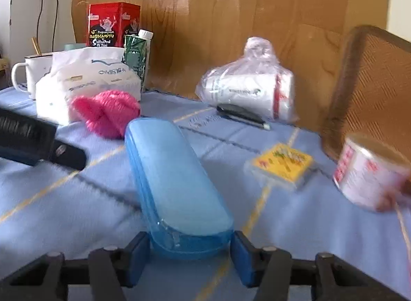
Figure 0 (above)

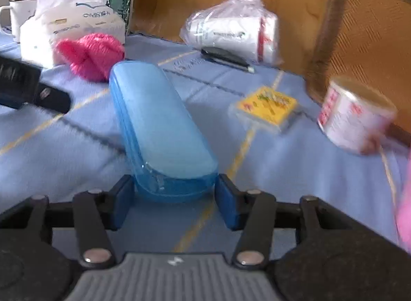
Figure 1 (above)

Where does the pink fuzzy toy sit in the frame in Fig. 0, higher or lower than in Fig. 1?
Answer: Lower.
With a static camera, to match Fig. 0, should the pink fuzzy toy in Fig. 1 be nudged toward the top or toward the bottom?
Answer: Toward the bottom.
